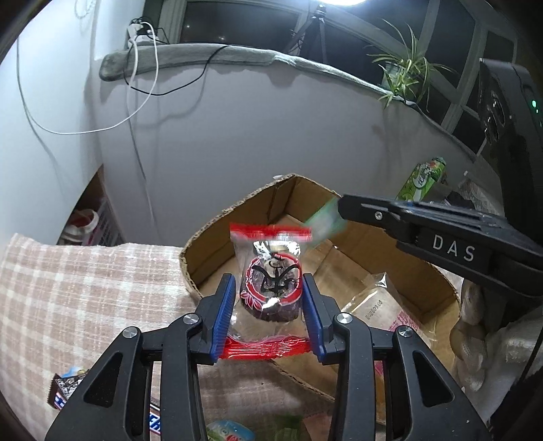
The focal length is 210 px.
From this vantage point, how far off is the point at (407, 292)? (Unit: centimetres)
21.0

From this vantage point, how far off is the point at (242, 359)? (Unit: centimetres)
9.3

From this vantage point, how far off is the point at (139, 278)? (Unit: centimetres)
17.3

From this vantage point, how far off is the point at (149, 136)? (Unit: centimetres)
45.1

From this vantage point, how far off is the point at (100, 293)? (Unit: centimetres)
14.8

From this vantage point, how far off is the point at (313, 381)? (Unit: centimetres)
14.2

